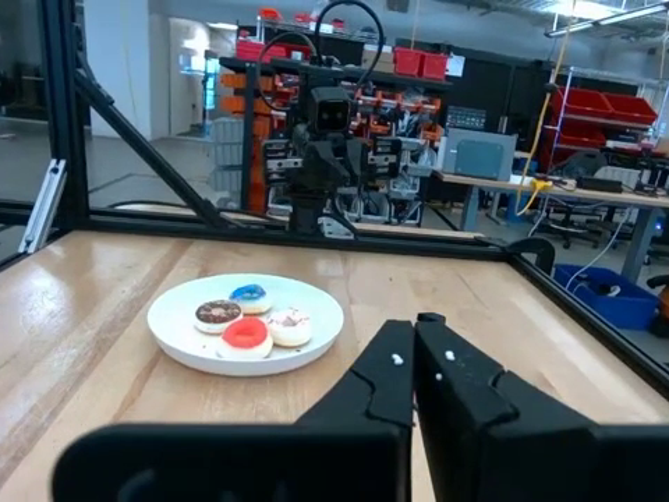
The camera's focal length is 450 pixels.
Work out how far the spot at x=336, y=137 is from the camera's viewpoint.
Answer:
58.6 cm
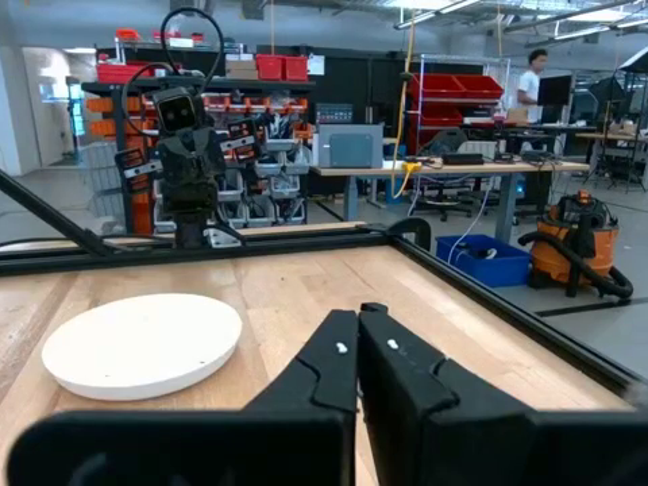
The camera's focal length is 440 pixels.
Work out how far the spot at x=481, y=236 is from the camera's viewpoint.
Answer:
305.2 cm
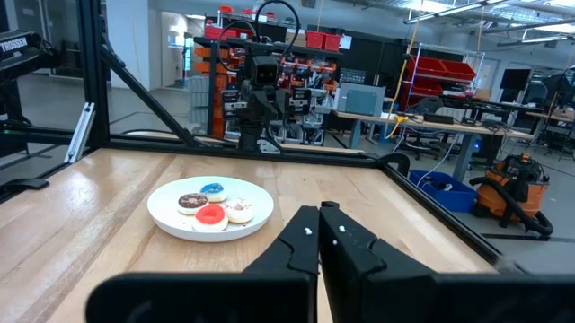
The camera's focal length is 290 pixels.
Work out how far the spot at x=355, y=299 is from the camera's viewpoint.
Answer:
6.5 cm
